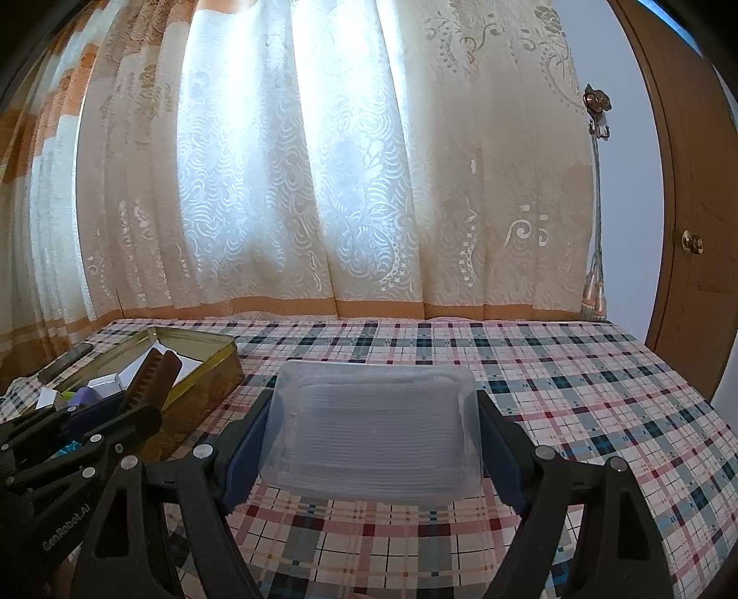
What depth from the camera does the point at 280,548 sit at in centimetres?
12.7

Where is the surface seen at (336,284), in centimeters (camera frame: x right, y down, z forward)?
(-6.1, -5.6, 46.9)

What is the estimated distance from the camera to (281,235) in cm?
42.9

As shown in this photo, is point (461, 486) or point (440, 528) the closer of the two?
point (461, 486)

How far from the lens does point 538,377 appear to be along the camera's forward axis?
0.950 feet

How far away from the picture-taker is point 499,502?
0.15m

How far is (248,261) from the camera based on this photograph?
48.0 centimetres

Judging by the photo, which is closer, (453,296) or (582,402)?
(582,402)

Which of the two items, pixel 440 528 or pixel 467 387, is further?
pixel 440 528

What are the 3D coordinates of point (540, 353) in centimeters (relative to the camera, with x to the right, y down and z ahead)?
(23.0, 4.9, 33.8)

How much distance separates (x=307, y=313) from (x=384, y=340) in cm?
16.2

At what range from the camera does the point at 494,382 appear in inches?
11.47

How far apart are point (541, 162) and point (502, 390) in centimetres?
34.1

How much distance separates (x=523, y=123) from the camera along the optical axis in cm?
30.9

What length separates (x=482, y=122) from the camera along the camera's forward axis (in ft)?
1.06

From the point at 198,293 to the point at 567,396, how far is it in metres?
0.62

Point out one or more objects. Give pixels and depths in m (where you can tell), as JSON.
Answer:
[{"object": "pale curtain", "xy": [322, 161], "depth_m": 0.381}, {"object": "brown door", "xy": [692, 208]}, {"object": "clear plastic box", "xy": [374, 424]}]

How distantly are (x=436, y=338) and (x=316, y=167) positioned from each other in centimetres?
31.7
